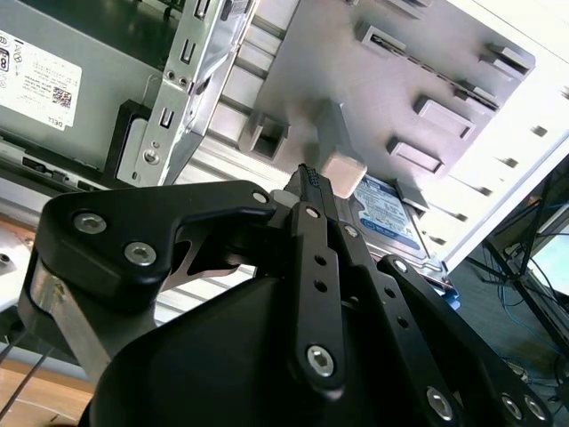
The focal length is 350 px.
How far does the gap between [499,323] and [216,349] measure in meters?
1.941

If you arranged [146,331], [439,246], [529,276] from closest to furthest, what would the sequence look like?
[146,331] → [439,246] → [529,276]

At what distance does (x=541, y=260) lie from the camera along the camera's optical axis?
1.286m

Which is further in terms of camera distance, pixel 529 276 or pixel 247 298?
pixel 529 276

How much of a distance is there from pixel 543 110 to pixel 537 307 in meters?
0.916

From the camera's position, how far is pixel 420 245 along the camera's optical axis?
11.72 inches

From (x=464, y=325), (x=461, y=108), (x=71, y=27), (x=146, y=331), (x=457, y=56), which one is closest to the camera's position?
(x=146, y=331)

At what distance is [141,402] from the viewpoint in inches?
2.02

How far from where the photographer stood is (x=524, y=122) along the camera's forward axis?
1.158ft

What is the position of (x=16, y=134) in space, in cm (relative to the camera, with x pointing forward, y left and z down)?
(21.3, 16.3, -4.7)

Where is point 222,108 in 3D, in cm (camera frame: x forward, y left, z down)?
(35.9, 6.2, -10.5)

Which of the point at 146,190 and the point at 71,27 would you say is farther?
the point at 71,27

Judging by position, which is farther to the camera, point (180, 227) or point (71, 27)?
point (71, 27)

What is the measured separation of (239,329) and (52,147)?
0.208 meters

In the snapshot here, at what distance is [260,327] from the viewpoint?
0.074m

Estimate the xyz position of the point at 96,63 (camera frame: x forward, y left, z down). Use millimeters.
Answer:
(190, 102, -81)

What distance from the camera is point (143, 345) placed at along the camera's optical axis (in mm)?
60

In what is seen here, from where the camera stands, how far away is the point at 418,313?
104 mm

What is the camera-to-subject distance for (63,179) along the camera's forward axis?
21.7cm

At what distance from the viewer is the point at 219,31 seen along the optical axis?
182 mm

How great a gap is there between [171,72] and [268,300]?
0.144 metres

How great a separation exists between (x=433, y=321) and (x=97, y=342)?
0.086 m

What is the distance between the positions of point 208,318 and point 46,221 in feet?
0.126
